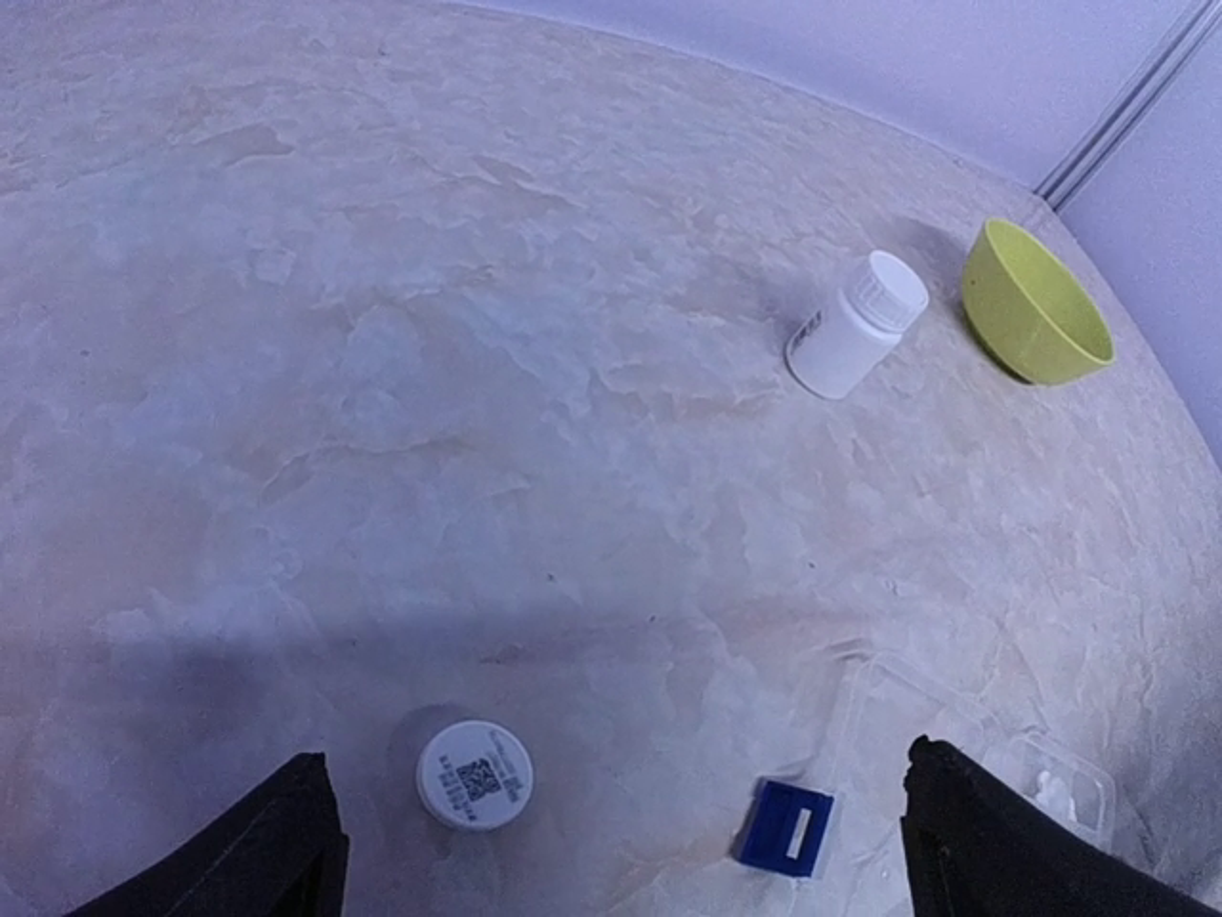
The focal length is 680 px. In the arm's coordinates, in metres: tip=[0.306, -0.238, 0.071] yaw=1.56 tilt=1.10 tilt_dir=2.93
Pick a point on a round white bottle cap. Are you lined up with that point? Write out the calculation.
Round white bottle cap: pixel (472, 772)
Spot straight below the gripper: (521, 821)
Offset right in the image ≈ -0.014 m
Offset up in the image ≈ 0.010 m
Image right, in the arm's axes = (cos(yaw), sin(yaw)) = (cos(1.56), sin(1.56)) = (0.011, 1.000)
Image up, in the arm's axes = (-sin(yaw), cos(yaw)) = (-1.000, 0.011)
Move = offset right · image right + offset up · image up = -0.014 · (0.011, 1.000) + 0.010 · (-1.000, 0.011) = (-0.010, -0.014) m
New position = tip + move = (0.306, -0.238) + (-0.010, -0.014) = (0.296, -0.252) m
Length of the move = √((-0.010)² + (-0.014)²) = 0.017 m
Lined up (within 0.02 m)? 0.017 < 0.02, so yes
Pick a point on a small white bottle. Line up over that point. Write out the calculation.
Small white bottle: pixel (846, 339)
Spot straight below the gripper: (521, 821)
Offset right in the image ≈ 0.104 m
Offset up in the image ≈ 0.161 m
Image right, in the arm's axes = (cos(yaw), sin(yaw)) = (cos(1.56), sin(1.56)) = (0.011, 1.000)
Image up, in the arm's axes = (-sin(yaw), cos(yaw)) = (-1.000, 0.011)
Move = offset right · image right + offset up · image up = 0.104 · (0.011, 1.000) + 0.161 · (-1.000, 0.011) = (-0.160, 0.106) m
New position = tip + move = (0.306, -0.238) + (-0.160, 0.106) = (0.146, -0.132) m
Length of the move = √((-0.160)² + 0.106²) = 0.192 m
Lined up to begin with (within 0.02 m)? 0.192 ≥ 0.02, so no
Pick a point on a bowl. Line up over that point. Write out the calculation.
Bowl: pixel (1033, 316)
Spot straight below the gripper: (521, 821)
Offset right in the image ≈ 0.239 m
Offset up in the image ≈ 0.217 m
Image right, in the arm's axes = (cos(yaw), sin(yaw)) = (cos(1.56), sin(1.56)) = (0.011, 1.000)
Image up, in the arm's axes = (-sin(yaw), cos(yaw)) = (-1.000, 0.011)
Move = offset right · image right + offset up · image up = 0.239 · (0.011, 1.000) + 0.217 · (-1.000, 0.011) = (-0.214, 0.241) m
New position = tip + move = (0.306, -0.238) + (-0.214, 0.241) = (0.092, 0.003) m
Length of the move = √((-0.214)² + 0.241²) = 0.322 m
Lined up to begin with (within 0.02 m)? 0.322 ≥ 0.02, so no
